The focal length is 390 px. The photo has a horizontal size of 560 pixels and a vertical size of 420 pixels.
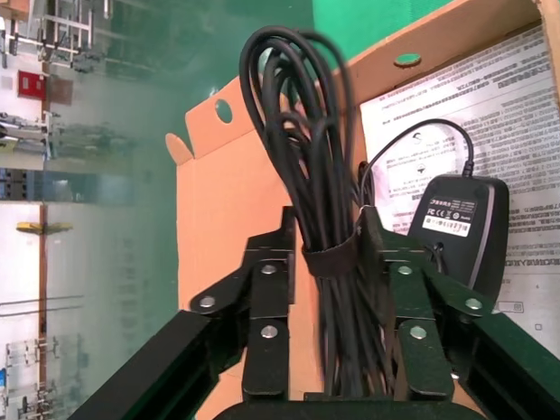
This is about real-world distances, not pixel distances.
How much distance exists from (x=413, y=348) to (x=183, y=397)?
0.054 meters

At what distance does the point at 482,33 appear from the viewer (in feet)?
0.706

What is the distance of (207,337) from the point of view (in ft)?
0.328

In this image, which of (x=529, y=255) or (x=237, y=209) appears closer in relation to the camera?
(x=529, y=255)

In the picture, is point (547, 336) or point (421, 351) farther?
point (547, 336)

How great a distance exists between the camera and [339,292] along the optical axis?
150mm

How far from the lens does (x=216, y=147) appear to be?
1.222ft

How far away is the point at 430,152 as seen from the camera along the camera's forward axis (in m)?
0.250

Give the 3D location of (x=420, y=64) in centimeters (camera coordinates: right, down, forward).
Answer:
(9.1, -9.4, 24.7)

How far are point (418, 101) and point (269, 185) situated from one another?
12.6 cm

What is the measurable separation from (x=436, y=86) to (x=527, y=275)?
12.9 cm

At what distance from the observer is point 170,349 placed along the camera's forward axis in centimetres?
9.2

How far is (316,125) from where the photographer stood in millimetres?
147

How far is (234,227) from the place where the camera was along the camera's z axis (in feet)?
1.133

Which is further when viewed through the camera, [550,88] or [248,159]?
[248,159]

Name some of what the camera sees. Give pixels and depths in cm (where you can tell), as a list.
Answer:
- black mouse (460, 229)
- data cable (303, 109)
- white printed sheet (501, 109): 21.6 cm

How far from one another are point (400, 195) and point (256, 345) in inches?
7.96

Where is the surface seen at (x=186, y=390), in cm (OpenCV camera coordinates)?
(-2.2, 4.2, 9.3)
